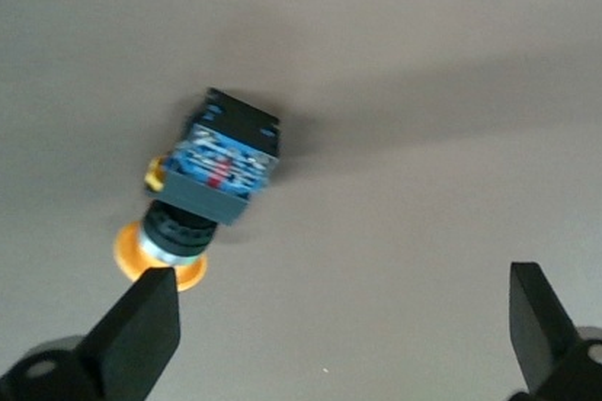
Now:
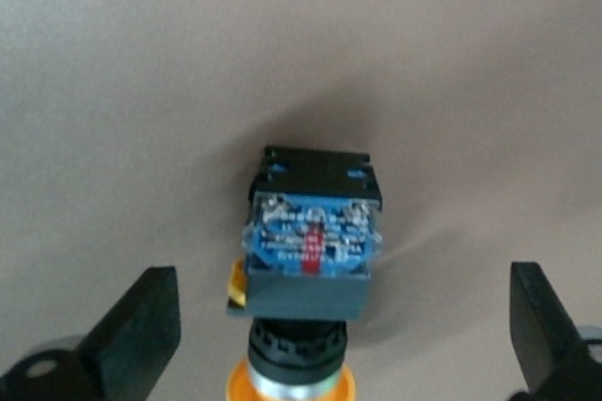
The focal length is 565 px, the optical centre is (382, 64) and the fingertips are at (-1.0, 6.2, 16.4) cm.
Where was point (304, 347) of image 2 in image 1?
[186, 231]
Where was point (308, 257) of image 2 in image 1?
[214, 176]
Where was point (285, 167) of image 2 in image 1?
[220, 110]
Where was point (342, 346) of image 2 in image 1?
[210, 239]
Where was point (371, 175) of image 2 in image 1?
[276, 136]
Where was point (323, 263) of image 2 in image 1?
[222, 183]
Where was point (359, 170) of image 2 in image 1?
[269, 130]
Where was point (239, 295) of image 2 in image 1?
[156, 183]
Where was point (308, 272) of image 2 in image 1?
[210, 186]
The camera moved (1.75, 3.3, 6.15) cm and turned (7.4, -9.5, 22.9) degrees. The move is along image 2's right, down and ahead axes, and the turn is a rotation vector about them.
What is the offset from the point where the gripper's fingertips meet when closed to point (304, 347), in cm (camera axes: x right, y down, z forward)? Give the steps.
In image 1: (186, 231)
Lens distortion: small
With the camera's turn undone = (186, 231) rotated by (-7.4, 9.5, -22.9) degrees = (371, 353)
Disparity in x = 371 − 304 = 67 px
Pixels from centre = 371 − 382 = -11 px
Depth = (focal length × move right − pixels from centre × move ahead) ÷ disparity = (565 × 1.75 − (-11) × 6.15) ÷ 67 = (988.75 − (-67.65)) ÷ 67 = 1056.4 ÷ 67 = 15.8 cm
Right of the camera = (x − centre x) × depth ÷ focal length = (304 − 382) × 15.8 ÷ 565 = -2.2 cm
Down from the camera = (y − centre y) × depth ÷ focal length = (347 − 64) × 15.8 ÷ 565 = 7.9 cm
Offset = (right, down, depth) − fingertips = (-2.2, 7.9, 15.8) − (-1.0, 6.2, 16.4) = (-1.2, 1.7, -0.6) cm
Would the fingertips close on that exact spot? maybe
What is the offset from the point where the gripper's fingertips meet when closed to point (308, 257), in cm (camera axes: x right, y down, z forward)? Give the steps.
In image 1: (214, 176)
Lens distortion: small
With the camera's turn undone = (214, 176) rotated by (-7.4, 9.5, -22.9) degrees = (376, 288)
Disparity in x = 376 − 308 = 68 px
Pixels from centre = 376 − 382 = -6 px
Depth = (focal length × move right − pixels from centre × move ahead) ÷ disparity = (565 × 1.75 − (-6) × 6.15) ÷ 68 = (988.75 − (-36.9)) ÷ 68 = 1025.65 ÷ 68 = 15.1 cm
Right of the camera = (x − centre x) × depth ÷ focal length = (308 − 382) × 15.1 ÷ 565 = -2.0 cm
Down from the camera = (y − centre y) × depth ÷ focal length = (257 − 64) × 15.1 ÷ 565 = 5.2 cm
Offset = (right, down, depth) − fingertips = (-2.0, 5.2, 15.1) − (-1.0, 6.2, 16.4) = (-1.0, -1.0, -1.3) cm
Would the fingertips close on that exact spot? maybe
